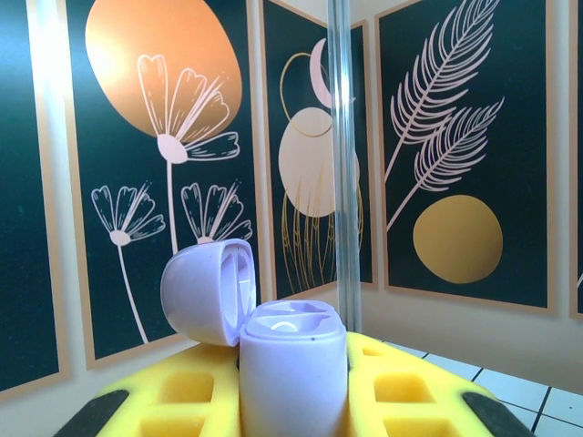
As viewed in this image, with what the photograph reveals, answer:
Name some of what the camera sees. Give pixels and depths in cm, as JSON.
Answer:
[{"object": "open case", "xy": [293, 369], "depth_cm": 6.1}]

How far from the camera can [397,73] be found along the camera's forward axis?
78.4cm

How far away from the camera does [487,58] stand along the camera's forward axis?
661 millimetres

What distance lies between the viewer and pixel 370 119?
0.839 m

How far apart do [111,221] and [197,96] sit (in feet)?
0.829

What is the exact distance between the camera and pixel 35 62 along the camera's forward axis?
0.441 m

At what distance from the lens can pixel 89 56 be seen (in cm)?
48.4

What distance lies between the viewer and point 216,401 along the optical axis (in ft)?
0.212

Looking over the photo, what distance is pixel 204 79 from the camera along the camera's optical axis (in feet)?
2.021

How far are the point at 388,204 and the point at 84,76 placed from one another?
2.070 ft

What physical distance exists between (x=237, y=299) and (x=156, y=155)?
528mm

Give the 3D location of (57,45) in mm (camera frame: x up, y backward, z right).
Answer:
(224, -457, -298)

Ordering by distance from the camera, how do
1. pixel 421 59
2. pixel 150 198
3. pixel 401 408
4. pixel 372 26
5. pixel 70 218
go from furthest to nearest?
pixel 372 26 > pixel 421 59 > pixel 150 198 > pixel 70 218 > pixel 401 408

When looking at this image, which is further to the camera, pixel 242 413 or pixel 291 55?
pixel 291 55

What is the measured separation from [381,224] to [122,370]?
1.963 feet

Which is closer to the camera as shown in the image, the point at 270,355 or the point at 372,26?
the point at 270,355

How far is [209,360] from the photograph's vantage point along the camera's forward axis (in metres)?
0.077

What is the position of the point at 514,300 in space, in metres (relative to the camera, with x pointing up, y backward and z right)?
(-0.149, -0.663, 0.417)
